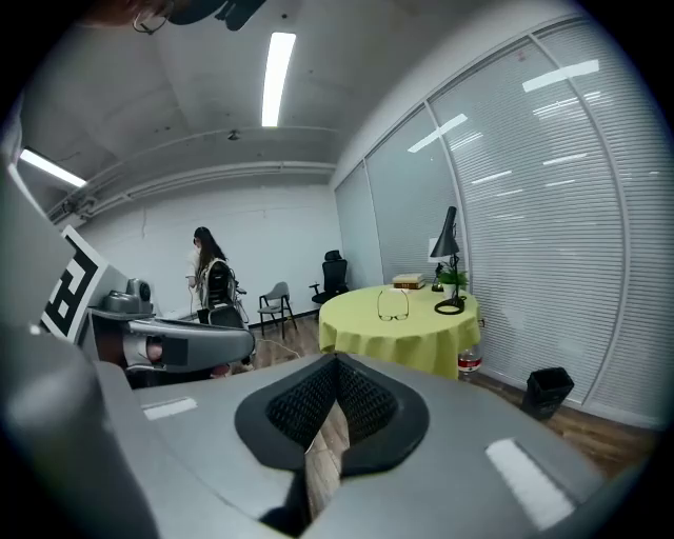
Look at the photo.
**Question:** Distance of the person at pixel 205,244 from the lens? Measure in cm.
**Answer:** ~113.0cm

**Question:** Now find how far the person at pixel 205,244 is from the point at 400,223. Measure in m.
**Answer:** ~1.919m

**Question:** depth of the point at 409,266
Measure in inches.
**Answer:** ~64.3in

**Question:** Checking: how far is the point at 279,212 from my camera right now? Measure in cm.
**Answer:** ~278.8cm

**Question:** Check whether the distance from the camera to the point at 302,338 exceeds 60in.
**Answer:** yes

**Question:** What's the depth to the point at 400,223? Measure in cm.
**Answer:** ~163.6cm

